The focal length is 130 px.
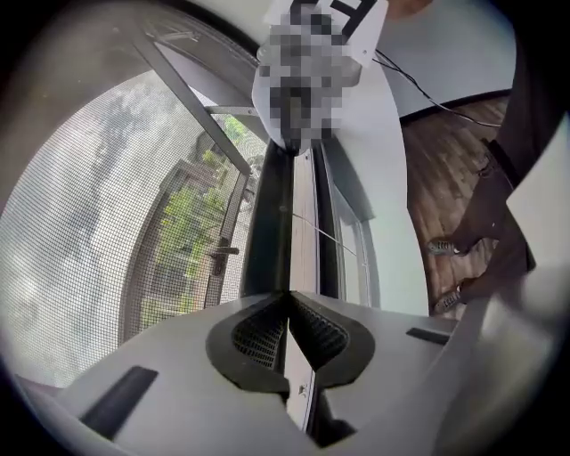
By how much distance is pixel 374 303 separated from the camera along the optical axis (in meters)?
0.754

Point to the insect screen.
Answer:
[85,231]

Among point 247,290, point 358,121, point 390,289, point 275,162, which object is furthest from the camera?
point 390,289

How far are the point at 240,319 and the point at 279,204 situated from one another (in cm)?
10.0

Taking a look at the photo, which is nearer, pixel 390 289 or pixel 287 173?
pixel 287 173

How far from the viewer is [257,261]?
11.0cm

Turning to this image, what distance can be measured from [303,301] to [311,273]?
0.163 metres

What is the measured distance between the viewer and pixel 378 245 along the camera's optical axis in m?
0.896

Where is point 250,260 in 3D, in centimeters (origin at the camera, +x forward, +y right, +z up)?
(10.9, -2.8, -2.8)

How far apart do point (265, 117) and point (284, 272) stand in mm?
169

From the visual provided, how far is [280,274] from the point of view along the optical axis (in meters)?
0.111

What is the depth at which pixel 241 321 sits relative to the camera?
0.061m

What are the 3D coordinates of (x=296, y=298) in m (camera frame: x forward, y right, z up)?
(0.094, 0.009, -0.054)

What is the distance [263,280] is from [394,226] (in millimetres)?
1103

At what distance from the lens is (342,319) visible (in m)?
0.062

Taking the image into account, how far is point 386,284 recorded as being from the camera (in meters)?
0.754

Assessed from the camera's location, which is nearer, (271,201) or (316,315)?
(316,315)

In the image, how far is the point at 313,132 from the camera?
0.453 feet
